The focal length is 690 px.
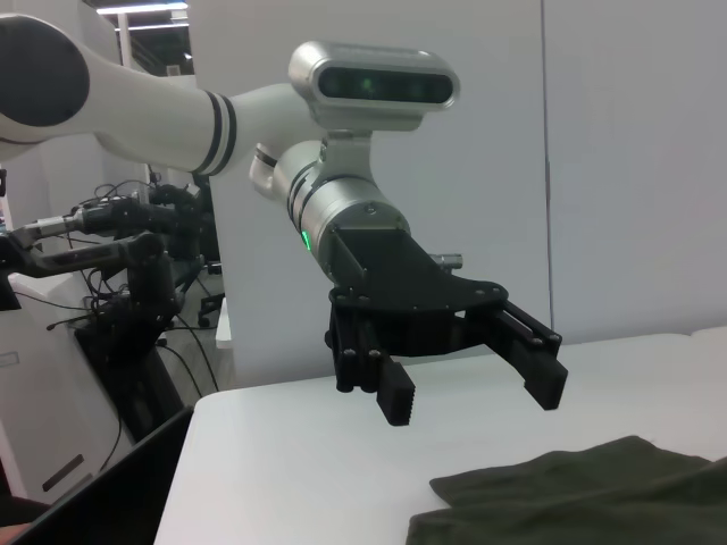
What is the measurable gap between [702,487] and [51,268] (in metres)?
1.326

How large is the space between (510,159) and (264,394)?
40.2cm

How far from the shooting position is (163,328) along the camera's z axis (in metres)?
1.636

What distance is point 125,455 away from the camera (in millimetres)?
659

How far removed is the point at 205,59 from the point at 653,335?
62.7 cm

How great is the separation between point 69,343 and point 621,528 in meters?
1.475

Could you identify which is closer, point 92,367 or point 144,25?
point 92,367

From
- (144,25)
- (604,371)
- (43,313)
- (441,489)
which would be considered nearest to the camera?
(441,489)

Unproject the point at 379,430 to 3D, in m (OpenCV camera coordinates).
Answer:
(0.010, 0.150, 0.661)

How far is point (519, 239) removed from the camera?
850mm

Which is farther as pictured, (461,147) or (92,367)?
(92,367)

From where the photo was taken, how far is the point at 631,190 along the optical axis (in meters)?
0.850

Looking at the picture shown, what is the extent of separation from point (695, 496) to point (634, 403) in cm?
18.0

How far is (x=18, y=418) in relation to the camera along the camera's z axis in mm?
1487

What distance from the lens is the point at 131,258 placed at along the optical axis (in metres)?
1.469

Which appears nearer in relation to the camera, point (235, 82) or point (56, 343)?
point (235, 82)

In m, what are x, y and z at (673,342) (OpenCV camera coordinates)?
(0.362, 0.080, 0.830)

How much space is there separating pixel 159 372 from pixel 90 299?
9.83 inches

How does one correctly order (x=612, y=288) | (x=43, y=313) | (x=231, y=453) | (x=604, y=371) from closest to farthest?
(x=231, y=453), (x=604, y=371), (x=612, y=288), (x=43, y=313)

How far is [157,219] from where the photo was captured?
5.182ft

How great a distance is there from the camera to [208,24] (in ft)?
2.482

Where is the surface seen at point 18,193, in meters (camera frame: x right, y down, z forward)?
(-1.161, -0.270, 2.297)

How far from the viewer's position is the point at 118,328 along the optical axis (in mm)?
1601
